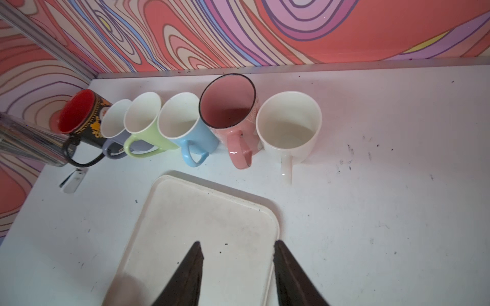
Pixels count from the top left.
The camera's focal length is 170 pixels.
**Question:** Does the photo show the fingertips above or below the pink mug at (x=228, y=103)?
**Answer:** In the photo, the fingertips are below the pink mug at (x=228, y=103).

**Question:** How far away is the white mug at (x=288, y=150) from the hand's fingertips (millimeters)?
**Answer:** 140 millimeters away.

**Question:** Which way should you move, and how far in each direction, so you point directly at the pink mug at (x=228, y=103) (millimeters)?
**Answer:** Go 7 millimeters left and 26 millimeters up.

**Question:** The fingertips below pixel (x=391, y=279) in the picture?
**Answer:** No.

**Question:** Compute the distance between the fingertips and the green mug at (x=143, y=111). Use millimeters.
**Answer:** It's 330 millimeters.

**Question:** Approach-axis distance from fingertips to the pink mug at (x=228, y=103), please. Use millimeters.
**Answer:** Looks like 232 millimeters.

